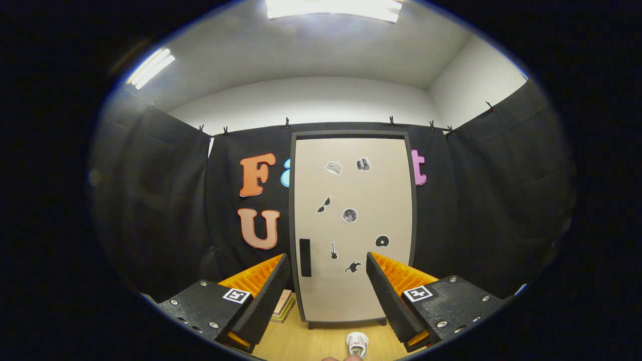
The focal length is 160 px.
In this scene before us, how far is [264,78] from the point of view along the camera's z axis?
60.56 inches

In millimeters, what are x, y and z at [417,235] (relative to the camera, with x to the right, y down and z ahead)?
(583, 353, 891)

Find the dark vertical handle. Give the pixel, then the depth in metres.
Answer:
(305,257), 0.410 metres

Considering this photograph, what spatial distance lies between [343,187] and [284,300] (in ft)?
2.257

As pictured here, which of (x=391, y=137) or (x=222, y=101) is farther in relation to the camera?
(x=222, y=101)

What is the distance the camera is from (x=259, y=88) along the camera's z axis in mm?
1546

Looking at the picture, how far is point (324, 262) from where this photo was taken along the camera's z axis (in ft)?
1.381

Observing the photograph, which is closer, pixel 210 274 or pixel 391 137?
pixel 391 137

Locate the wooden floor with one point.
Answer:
(311, 343)

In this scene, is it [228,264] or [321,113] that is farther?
[321,113]

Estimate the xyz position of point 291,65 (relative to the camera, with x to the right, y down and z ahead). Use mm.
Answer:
(-413, -1646, 1390)

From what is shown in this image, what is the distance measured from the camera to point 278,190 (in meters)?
0.950

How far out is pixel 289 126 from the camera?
42.56 inches

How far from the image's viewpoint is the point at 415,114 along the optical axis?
1.522m

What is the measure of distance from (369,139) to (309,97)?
4.731 feet

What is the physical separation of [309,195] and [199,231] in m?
0.907

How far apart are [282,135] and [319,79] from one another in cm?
124.2

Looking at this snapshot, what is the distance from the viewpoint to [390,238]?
1.376 feet

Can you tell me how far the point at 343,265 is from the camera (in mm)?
415
